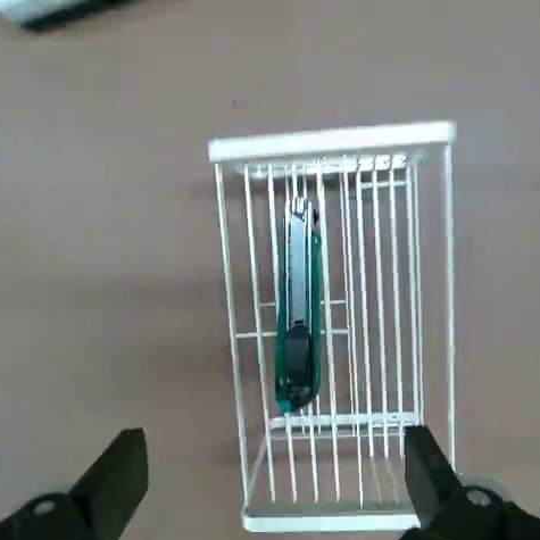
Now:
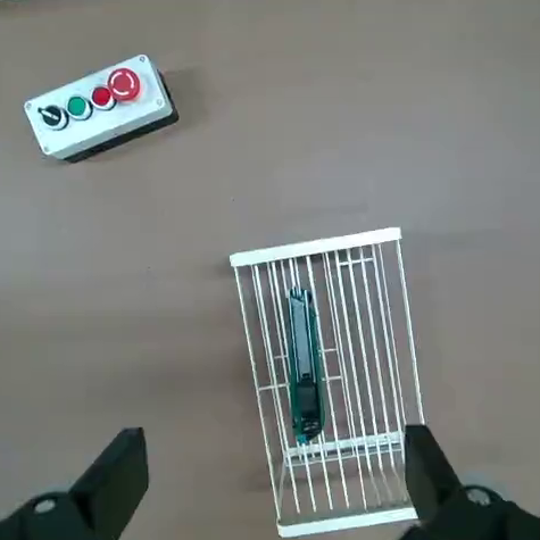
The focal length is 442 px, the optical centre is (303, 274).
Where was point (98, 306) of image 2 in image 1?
[54, 220]
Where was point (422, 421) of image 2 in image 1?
[444, 401]
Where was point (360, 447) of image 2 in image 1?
[363, 426]
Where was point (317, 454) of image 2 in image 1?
[307, 428]
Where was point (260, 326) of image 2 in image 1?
[250, 259]
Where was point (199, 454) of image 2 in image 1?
[165, 413]
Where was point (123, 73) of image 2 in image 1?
out of view
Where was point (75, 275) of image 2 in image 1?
[28, 179]
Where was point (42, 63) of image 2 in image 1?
out of view
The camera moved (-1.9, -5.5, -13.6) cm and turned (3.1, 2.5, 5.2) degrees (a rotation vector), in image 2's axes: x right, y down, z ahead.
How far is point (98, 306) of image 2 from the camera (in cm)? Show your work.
Same point in image 1: (54, 220)
Lens distortion: small
Corrected for the turn = (54, 220) rotated by (-3.1, -2.5, -5.2) degrees = (26, 267)
Disparity in x = 26 - 98 = -72 px
Pixels from centre = 26 - 303 = -277 px
Depth = (focal length × move right - pixels from centre × move ahead) / disparity = (442 × (-1.9) - (-277) × (-13.6)) / (-72) = (-839.8 - 3767.2) / (-72) = -4607 / (-72) = 64.0 cm
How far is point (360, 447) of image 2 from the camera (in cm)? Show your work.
Same point in image 1: (363, 426)
Lens distortion: small
Corrected for the turn = (363, 426) rotated by (-3.1, -2.5, -5.2) degrees = (359, 447)
Disparity in x = 359 - 360 = -1 px, too small to triangulate
Estimated depth ≈ 64.3 cm
